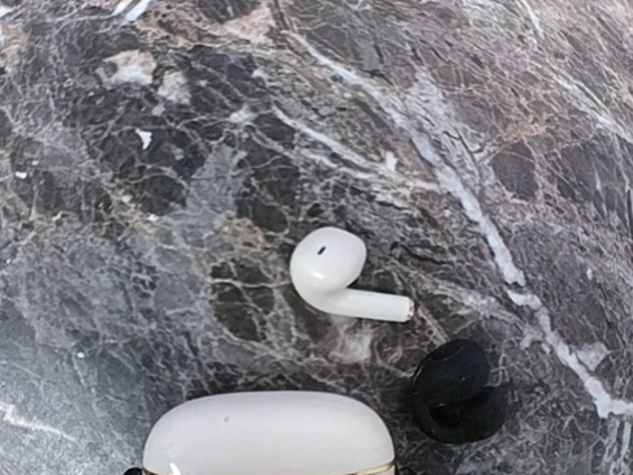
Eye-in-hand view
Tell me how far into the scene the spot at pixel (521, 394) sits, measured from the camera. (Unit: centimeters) 10.8 cm.
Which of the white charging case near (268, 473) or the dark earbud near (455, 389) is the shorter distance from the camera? The white charging case.
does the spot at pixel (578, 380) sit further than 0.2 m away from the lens No.
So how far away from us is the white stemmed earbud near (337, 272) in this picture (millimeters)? 94 mm.
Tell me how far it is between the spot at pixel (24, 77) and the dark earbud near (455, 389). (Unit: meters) 0.141 m.
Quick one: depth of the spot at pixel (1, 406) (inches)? 3.4 in.
